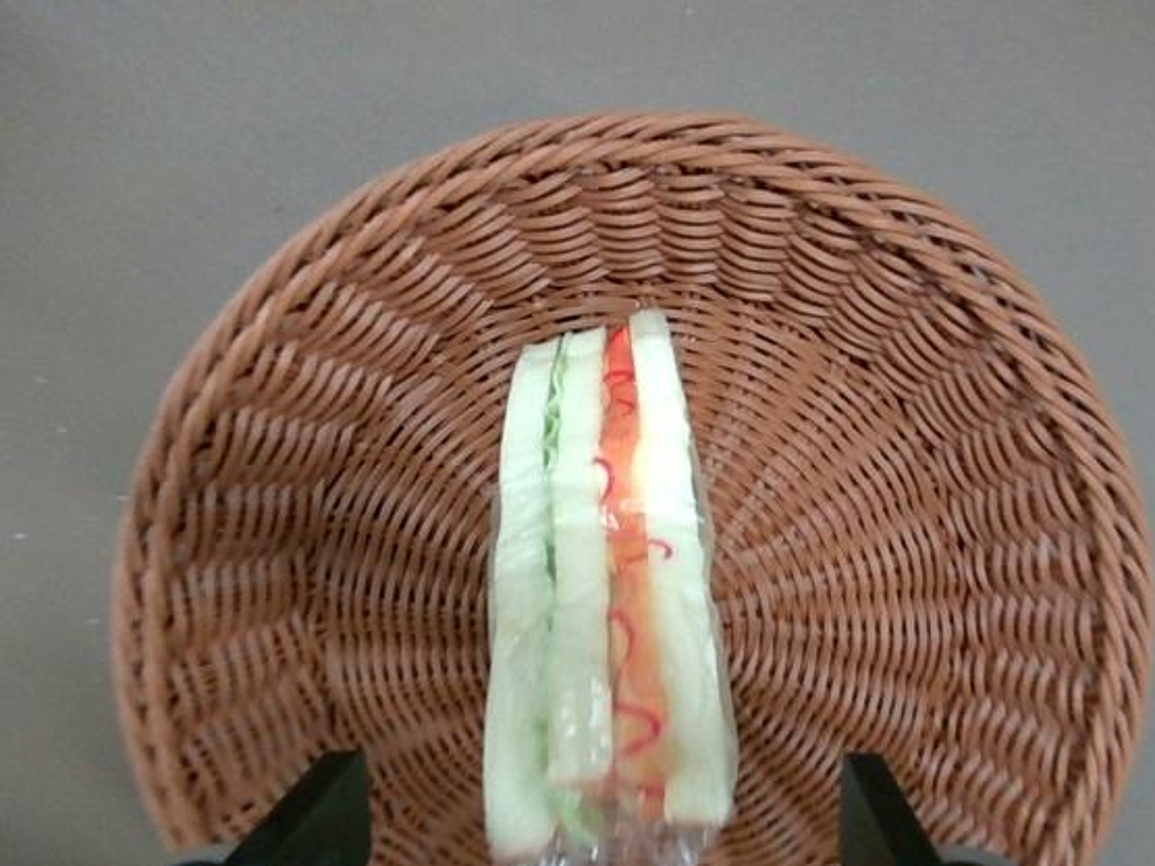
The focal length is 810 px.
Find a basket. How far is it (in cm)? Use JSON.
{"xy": [935, 576], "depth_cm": 26.8}
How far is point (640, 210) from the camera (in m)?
0.23
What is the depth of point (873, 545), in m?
0.26
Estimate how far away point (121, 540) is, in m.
0.22
